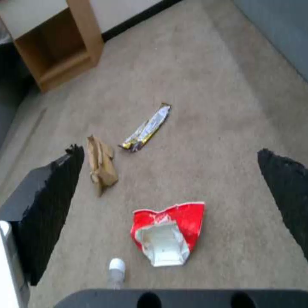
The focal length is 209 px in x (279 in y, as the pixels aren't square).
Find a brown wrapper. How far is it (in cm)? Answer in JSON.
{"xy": [101, 165], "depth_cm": 60.3}
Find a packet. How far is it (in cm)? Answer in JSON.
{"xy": [169, 233], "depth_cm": 38.8}
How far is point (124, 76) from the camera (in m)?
1.020
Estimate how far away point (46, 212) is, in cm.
7.5
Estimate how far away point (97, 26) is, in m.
1.425
